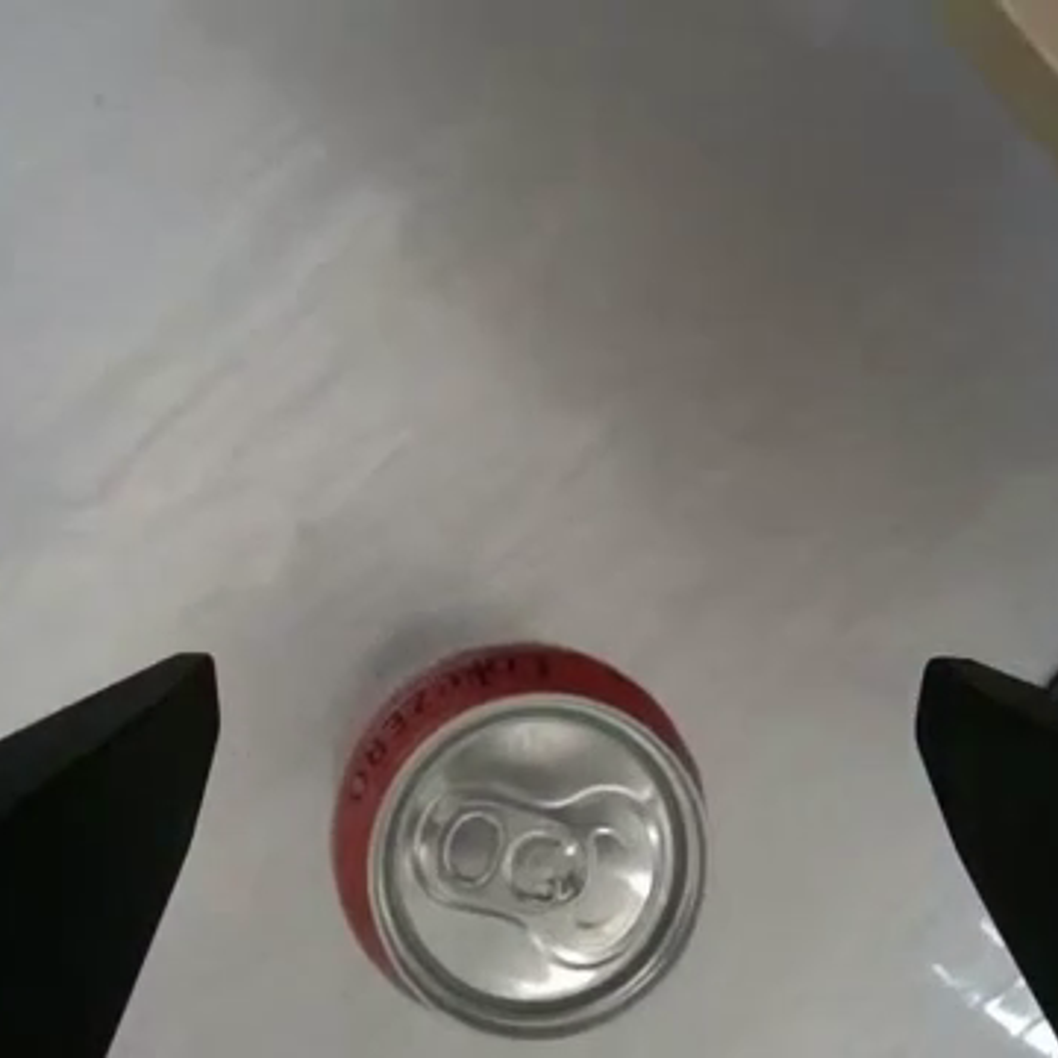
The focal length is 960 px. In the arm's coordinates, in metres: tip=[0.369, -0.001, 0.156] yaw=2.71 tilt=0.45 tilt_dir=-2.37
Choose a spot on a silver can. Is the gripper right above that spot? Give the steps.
Silver can: at (518, 812)
Going straight down, the gripper lands at: (462, 678)
Offset right in the picture ~ 0.007 m
Offset up in the picture ~ -0.021 m
Picture right, in the arm's axes = (cos(yaw), sin(yaw)) = (cos(2.71), sin(2.71)) = (-0.908, 0.418)
Picture up, in the arm's axes = (-sin(yaw), cos(yaw)) = (-0.418, -0.908)
Move = offset right * picture right + offset up * picture up = 0.007 * (-0.908, 0.418) + (-0.021) * (-0.418, -0.908) = (0.002, 0.022) m
New position = tip + move = (0.369, -0.001) + (0.002, 0.022) = (0.371, 0.021) m
Length of the move = sqrt(0.002**2 + 0.022**2) = 0.022 m
Lined up (within 0.02 m)? 0.022 >= 0.02, so no
